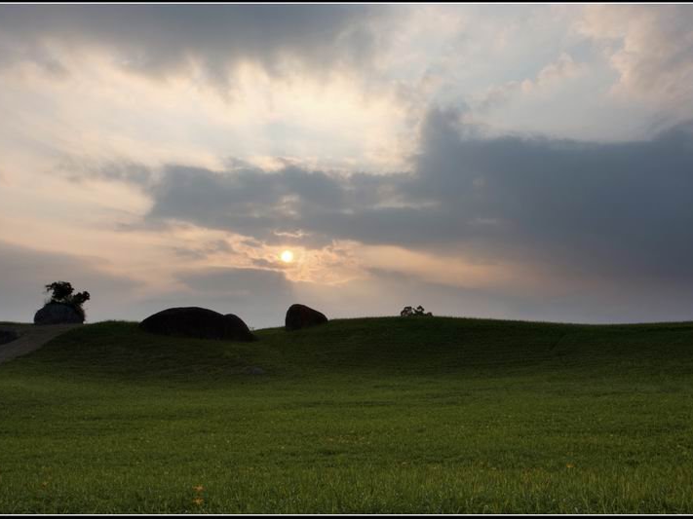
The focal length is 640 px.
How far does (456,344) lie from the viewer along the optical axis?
59772 mm

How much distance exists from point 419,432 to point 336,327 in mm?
46123

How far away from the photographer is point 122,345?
58943mm

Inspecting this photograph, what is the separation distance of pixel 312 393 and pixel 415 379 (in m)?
9.82

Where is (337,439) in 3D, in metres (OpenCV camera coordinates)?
(-0.30, 6.30, 22.34)

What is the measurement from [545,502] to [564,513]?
2.12 feet

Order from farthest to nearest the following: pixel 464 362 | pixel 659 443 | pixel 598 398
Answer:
pixel 464 362 > pixel 598 398 > pixel 659 443

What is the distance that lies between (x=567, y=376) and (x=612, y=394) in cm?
1045

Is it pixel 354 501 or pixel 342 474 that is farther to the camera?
pixel 342 474

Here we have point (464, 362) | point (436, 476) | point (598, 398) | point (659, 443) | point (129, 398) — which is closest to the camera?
point (436, 476)

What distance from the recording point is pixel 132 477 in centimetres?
1648

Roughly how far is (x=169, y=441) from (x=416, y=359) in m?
34.5

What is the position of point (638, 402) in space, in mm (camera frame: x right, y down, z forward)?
(13858, 6800, 29949)

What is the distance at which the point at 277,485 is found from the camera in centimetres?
1468

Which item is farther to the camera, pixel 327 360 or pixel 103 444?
pixel 327 360

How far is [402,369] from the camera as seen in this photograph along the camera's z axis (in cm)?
5208

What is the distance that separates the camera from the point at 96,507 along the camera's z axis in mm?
13408

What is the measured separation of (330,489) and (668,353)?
44.0 metres

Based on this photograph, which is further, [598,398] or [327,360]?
[327,360]

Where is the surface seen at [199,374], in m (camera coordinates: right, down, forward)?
(-11.48, 9.00, 50.29)

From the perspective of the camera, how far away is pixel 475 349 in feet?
188

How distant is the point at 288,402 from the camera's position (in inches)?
1369

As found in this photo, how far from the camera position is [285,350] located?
6133cm
